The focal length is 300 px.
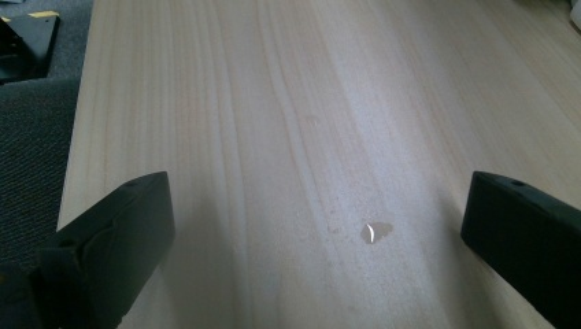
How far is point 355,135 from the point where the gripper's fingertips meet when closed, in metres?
0.02

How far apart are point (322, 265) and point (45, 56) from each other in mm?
1196

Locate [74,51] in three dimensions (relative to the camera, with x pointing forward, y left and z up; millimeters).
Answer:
(989, 721, 378)

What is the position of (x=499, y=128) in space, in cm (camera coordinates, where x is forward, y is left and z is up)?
(11.5, -8.1, 1.4)

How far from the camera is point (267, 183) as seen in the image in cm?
10.4

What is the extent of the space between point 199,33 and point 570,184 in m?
0.16

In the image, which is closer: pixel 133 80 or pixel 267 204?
pixel 267 204

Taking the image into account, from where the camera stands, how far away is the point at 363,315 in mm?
85

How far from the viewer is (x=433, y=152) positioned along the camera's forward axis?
11.0 centimetres

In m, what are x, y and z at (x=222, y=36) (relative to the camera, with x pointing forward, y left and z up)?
(0.138, 0.031, 0.059)

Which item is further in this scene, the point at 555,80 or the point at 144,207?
the point at 555,80

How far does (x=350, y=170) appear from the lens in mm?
106

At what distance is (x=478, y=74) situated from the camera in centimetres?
12.7

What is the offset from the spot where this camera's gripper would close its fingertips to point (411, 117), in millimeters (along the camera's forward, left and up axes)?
(5, -39, 25)

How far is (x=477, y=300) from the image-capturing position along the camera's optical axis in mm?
87

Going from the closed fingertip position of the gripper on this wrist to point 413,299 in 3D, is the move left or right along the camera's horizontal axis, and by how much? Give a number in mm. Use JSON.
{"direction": "right", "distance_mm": 27}

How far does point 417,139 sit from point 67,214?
126mm

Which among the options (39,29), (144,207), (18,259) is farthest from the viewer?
(39,29)

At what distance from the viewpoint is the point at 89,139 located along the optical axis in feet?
0.37

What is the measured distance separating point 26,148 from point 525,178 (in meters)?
0.25

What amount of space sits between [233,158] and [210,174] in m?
0.01

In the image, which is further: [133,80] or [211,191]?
[133,80]

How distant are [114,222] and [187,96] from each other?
0.07 metres

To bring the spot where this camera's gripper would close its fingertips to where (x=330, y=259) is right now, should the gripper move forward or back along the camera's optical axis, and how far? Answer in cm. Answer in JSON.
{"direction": "back", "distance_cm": 2.0}

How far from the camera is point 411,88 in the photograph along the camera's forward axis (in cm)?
12.4

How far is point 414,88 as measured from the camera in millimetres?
124

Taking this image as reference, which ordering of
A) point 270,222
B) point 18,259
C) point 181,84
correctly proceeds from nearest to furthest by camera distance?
point 270,222
point 181,84
point 18,259
